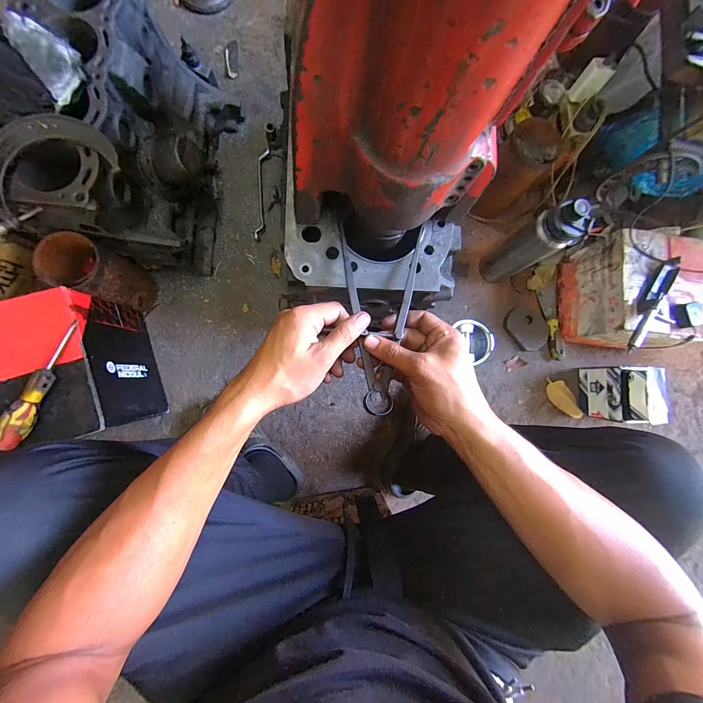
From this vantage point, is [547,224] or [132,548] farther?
[547,224]

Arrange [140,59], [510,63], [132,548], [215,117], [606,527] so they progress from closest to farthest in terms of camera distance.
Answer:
[510,63] < [132,548] < [606,527] < [140,59] < [215,117]

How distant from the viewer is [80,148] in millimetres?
428

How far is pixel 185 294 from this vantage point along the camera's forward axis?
681 mm

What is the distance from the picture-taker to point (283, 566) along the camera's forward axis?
33.5 cm

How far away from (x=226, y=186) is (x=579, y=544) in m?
0.876

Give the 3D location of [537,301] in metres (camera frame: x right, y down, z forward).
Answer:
(0.473, -0.128, 0.764)

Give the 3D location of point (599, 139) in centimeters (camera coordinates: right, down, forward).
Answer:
(60.5, -51.9, 73.4)

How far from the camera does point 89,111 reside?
1.389 feet

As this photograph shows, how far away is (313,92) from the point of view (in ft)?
0.596

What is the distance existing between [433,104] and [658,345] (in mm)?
813

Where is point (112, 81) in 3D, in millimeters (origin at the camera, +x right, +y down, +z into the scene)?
(-363, -410, 457)

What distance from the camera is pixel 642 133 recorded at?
661mm

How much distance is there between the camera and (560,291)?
0.769 metres

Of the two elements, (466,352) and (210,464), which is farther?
(466,352)

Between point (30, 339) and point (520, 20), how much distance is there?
0.678 meters

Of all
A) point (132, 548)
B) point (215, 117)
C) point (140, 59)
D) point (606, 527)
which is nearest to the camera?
point (132, 548)

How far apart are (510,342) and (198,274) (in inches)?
29.96

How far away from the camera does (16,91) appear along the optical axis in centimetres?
40.2

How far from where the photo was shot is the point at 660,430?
0.771m

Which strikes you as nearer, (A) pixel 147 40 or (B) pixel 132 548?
(B) pixel 132 548

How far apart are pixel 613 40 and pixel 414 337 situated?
99.2cm

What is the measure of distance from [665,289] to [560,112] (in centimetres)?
42.4
